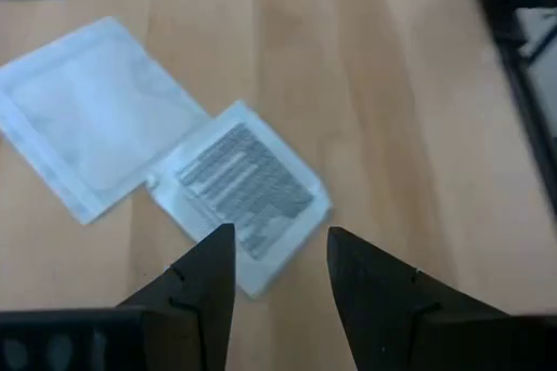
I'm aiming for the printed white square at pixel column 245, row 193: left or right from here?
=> left
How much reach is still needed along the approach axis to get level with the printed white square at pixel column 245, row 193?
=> 2.2 centimetres
